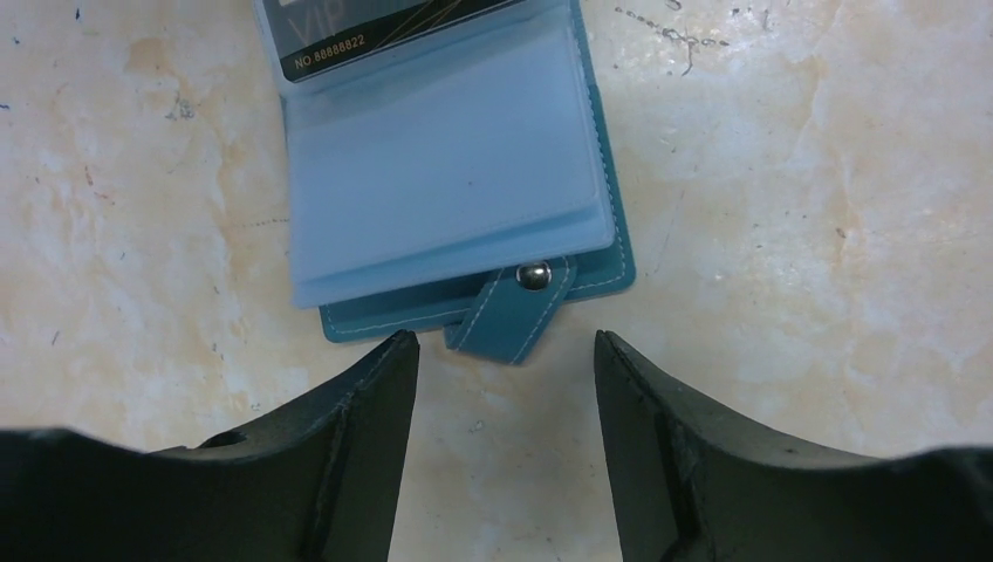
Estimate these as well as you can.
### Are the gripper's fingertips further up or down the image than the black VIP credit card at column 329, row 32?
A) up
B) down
B

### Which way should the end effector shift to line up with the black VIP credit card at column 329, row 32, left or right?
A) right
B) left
B

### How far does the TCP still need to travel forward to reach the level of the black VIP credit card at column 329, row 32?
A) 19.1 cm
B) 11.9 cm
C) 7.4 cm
C

